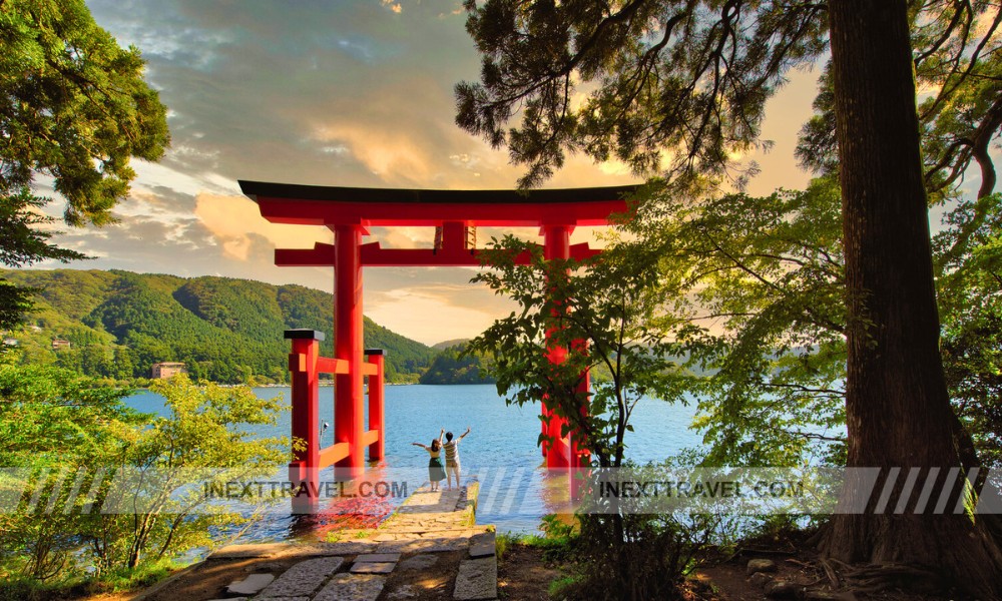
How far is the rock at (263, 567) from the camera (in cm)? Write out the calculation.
Opposite edges: (245, 567), (286, 567)
Real size: about 27.9 cm
Apparent size = 286 - 245 = 41 px
Focal length: about 470 px
Distance = focal length * real size / apparent size = 470 * 27.9 / 41 = 319.8 cm
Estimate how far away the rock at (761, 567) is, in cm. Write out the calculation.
Opposite edges: (746, 568), (776, 564)
Real size: about 18.9 cm
Apparent size = sqrt((776 - 746)^2 + (568 - 564)^2) = 30 px
Distance = focal length * real size / apparent size = 470 * 18.9 / 30 = 296.1 cm
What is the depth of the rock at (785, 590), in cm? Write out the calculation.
Opposite edges: (764, 592), (802, 592)
Real size: about 21.4 cm
Apparent size = 802 - 764 = 38 px
Distance = focal length * real size / apparent size = 470 * 21.4 / 38 = 264.7 cm
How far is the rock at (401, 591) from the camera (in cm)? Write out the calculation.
Opposite edges: (386, 595), (417, 595)
Real size: about 18.2 cm
Apparent size = 417 - 386 = 31 px
Distance = focal length * real size / apparent size = 470 * 18.2 / 31 = 275.9 cm
